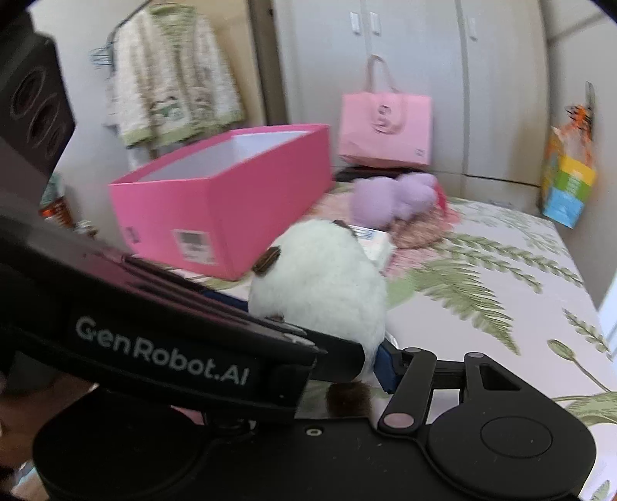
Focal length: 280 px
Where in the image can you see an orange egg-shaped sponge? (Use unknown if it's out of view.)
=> unknown
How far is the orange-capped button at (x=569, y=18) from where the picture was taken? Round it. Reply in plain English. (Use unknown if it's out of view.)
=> unknown
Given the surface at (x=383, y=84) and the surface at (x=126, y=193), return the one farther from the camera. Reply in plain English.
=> The surface at (x=383, y=84) is deeper.
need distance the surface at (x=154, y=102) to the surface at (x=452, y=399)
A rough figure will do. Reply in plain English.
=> Estimated: 1168 mm.
